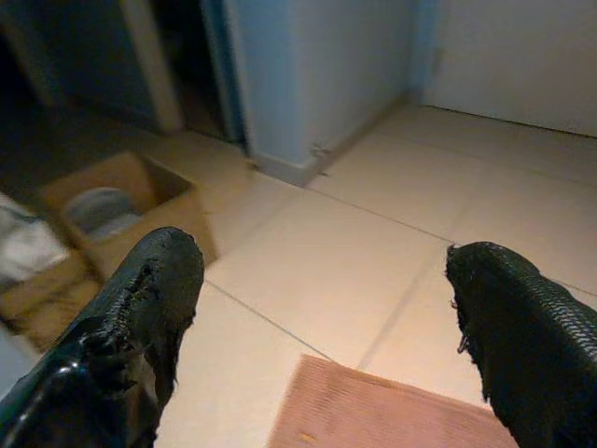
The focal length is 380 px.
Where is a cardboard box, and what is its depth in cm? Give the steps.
Location: (169, 204)
Edge pixels: (69, 235), (200, 199)
Apparent size = √((200 − 69)² + (235 − 199)²) = 136 px
Actual size ≈ 31.7 cm
Distance from the camera = focal length × actual size / apparent size = 380 × 31.7 / 136 = 88.6 cm
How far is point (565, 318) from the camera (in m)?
0.063
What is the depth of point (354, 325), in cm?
90.7
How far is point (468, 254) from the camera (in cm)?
9.3
